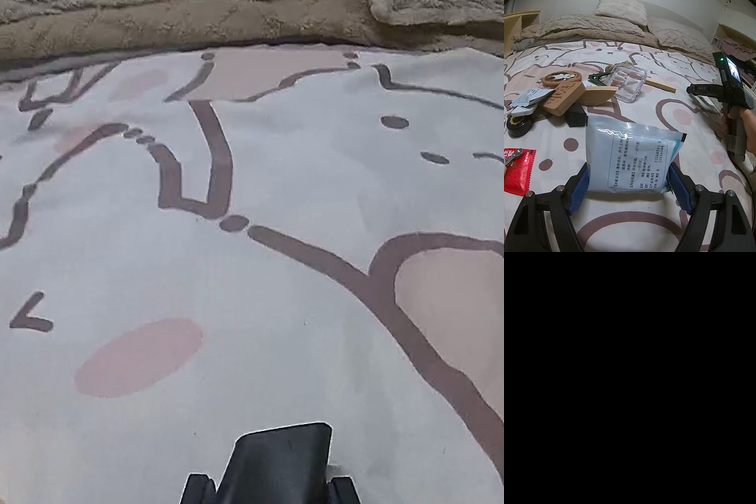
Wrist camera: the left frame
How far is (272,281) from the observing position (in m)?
0.183

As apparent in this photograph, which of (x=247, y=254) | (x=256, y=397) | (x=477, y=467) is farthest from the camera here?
(x=247, y=254)

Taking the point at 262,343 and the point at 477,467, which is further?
the point at 262,343

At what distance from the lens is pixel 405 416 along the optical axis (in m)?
0.133

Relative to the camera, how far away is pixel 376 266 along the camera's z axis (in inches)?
7.40

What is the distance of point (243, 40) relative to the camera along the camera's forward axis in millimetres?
530

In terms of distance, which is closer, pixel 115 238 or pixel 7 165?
pixel 115 238

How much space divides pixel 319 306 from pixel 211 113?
0.191 metres

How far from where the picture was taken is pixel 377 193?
0.233 meters

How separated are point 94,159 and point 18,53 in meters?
0.356

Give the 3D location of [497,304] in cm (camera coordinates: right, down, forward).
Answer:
(9.6, 1.7, 17.1)

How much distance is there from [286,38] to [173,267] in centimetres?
43.3

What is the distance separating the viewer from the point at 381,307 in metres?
0.170

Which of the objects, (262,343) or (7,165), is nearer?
(262,343)

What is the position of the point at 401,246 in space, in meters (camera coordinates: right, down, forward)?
(0.063, -0.004, 0.200)

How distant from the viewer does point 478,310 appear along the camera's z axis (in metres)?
0.168

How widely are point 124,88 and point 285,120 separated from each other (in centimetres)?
15.8

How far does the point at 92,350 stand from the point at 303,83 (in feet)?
0.892

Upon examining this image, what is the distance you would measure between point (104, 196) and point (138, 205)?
0.026 meters

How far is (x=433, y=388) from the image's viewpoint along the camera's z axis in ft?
0.461

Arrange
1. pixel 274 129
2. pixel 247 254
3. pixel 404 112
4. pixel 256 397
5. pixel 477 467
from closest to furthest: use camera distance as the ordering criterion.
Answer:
pixel 477 467 → pixel 256 397 → pixel 247 254 → pixel 274 129 → pixel 404 112

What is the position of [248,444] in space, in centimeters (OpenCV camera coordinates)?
(-0.1, 4.6, 10.8)

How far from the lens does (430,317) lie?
16.6cm
